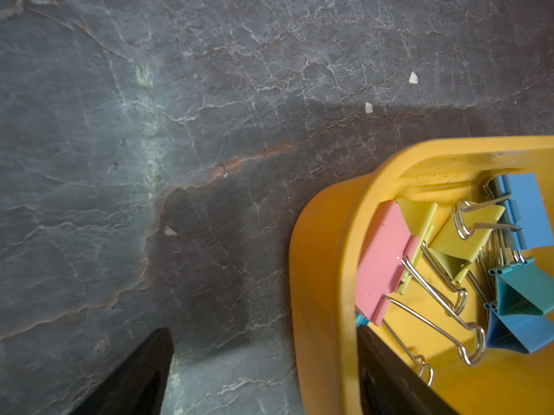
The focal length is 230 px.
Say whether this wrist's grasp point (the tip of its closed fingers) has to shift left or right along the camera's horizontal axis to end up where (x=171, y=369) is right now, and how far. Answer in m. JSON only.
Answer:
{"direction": "left", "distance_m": 0.048}

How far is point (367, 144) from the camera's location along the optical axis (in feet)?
0.534

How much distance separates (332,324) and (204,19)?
14.8 cm

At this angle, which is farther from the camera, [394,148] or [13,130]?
[394,148]

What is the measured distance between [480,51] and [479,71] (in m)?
0.016

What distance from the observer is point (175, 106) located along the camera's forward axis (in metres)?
0.116

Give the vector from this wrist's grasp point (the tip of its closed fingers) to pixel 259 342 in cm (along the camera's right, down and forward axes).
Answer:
(-0.4, 2.3, 3.8)

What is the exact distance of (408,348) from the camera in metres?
0.176

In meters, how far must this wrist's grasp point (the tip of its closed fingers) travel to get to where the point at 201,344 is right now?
0.047

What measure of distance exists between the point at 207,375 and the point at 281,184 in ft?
0.347

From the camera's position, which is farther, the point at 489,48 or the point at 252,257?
the point at 489,48

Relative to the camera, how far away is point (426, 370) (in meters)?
0.180

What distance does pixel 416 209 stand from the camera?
0.491ft

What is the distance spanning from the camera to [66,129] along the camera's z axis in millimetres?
98

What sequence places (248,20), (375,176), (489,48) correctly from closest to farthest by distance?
(375,176), (248,20), (489,48)

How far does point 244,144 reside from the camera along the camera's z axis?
13.0 cm

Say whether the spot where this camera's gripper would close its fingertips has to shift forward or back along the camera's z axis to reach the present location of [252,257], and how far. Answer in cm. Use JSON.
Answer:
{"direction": "forward", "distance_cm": 3.7}

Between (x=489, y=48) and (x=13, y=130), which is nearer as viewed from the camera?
(x=13, y=130)

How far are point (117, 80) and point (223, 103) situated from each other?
5.1 centimetres

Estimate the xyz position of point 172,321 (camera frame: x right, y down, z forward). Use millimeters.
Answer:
(-54, 55, 116)

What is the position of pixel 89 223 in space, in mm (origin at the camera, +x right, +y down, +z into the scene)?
(-87, 7, 102)

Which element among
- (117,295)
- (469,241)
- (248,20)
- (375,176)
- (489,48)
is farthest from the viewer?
(489,48)

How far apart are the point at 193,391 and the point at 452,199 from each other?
0.213 meters

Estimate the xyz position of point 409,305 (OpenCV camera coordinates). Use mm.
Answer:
(95, 66, 175)

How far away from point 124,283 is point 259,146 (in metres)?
0.096

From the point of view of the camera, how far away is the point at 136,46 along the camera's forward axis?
0.109 m

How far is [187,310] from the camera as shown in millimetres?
119
